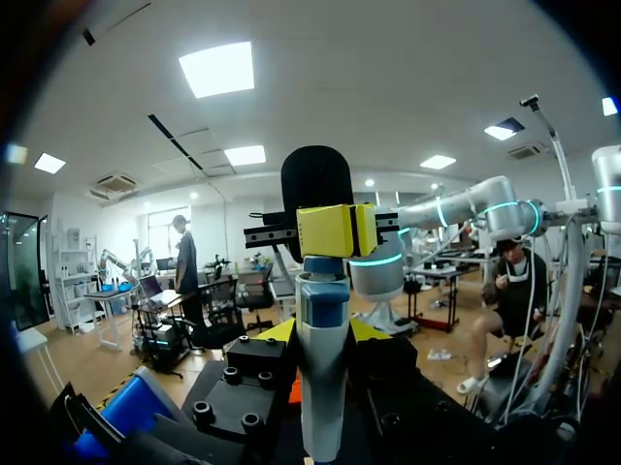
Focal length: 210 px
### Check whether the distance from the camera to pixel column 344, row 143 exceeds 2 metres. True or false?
true

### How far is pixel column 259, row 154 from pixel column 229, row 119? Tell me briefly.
Approximately 1.01 metres.

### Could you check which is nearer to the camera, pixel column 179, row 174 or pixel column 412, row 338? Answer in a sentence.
The closer one is pixel column 412, row 338.

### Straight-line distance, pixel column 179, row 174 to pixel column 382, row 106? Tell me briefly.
Just about 3.44 metres.

